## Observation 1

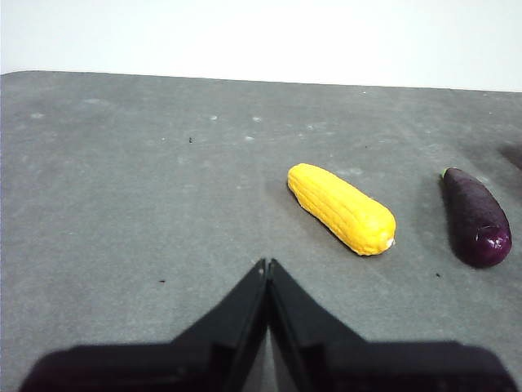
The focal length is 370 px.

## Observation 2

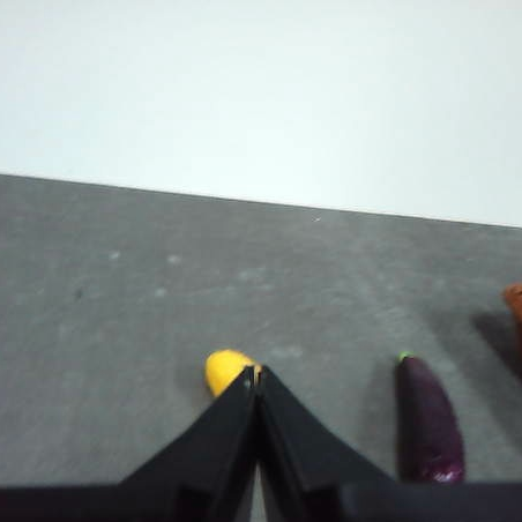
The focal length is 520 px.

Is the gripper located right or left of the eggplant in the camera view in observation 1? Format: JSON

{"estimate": "left"}

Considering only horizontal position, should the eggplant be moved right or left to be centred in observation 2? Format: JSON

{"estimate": "left"}

